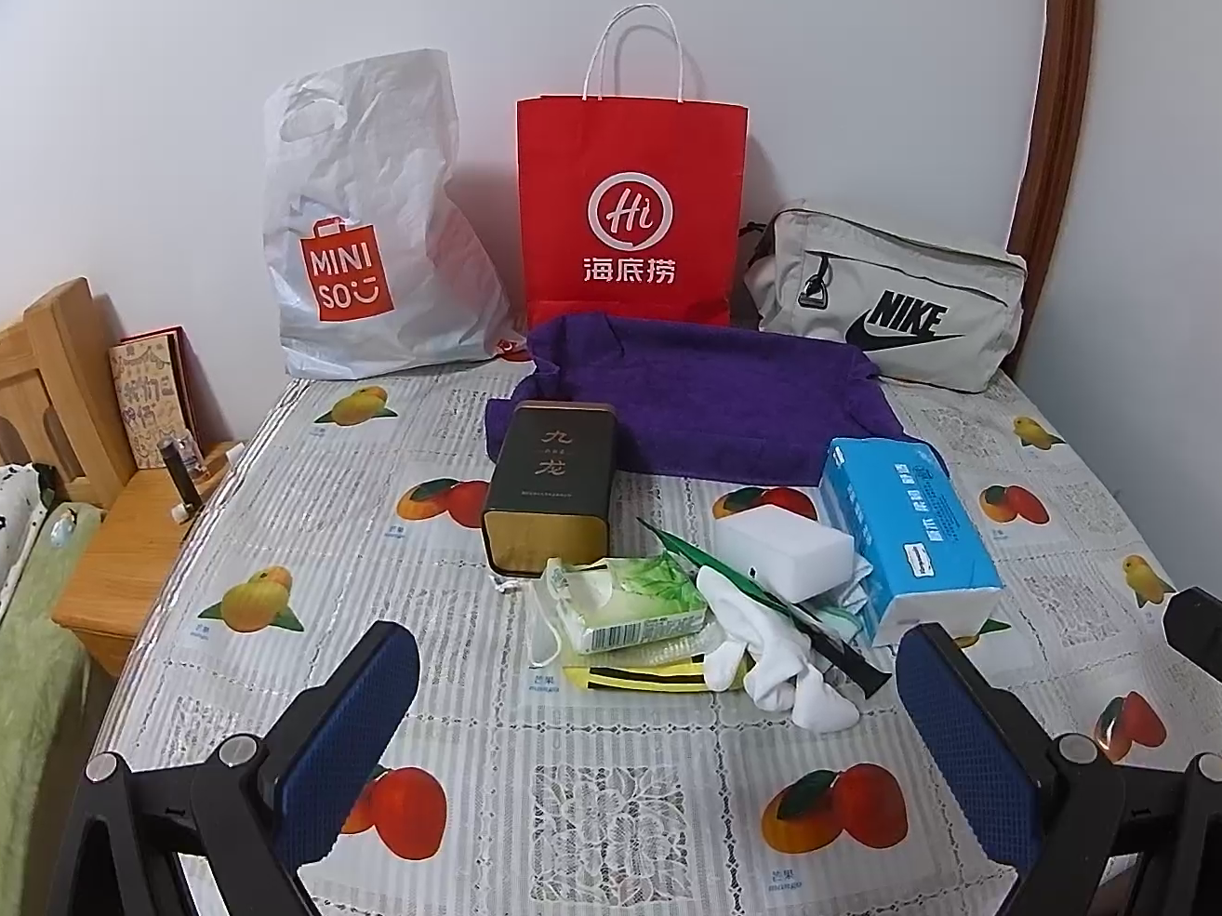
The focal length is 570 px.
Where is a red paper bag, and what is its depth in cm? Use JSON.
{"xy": [632, 209], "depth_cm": 53.6}
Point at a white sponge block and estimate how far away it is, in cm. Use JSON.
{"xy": [783, 550], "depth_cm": 31.9}
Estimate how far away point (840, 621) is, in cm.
35.3
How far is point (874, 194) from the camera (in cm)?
67.5
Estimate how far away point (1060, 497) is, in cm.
48.1
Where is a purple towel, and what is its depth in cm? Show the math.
Location: (716, 395)
Endpoints: (518, 383), (899, 422)
Size in pixels = sqrt((899 - 518)**2 + (422 - 383)**2) = 383 px
Real size ~ 34.6 cm
Distance = focal length * real size / size in pixels = 570 * 34.6 / 383 = 51.5 cm
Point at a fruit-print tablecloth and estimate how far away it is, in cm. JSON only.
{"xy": [595, 823], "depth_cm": 24.6}
